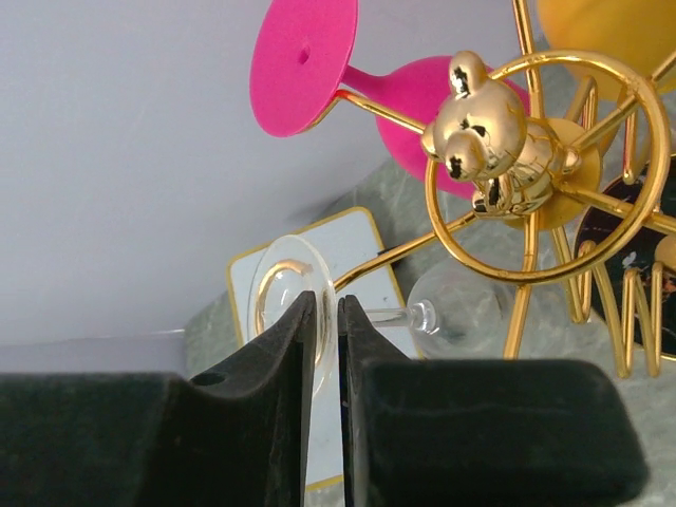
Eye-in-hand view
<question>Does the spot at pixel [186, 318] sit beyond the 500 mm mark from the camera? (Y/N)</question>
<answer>Y.</answer>
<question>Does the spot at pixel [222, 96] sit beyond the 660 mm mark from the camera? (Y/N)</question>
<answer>N.</answer>
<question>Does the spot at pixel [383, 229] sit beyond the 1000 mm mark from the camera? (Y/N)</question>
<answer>N.</answer>
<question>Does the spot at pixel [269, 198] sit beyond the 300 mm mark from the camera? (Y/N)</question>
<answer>Y.</answer>
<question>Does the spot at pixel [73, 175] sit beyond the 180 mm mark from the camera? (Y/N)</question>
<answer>Y.</answer>
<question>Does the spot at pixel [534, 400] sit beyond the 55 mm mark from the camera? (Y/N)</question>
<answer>N.</answer>
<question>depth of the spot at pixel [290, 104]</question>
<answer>181 mm.</answer>
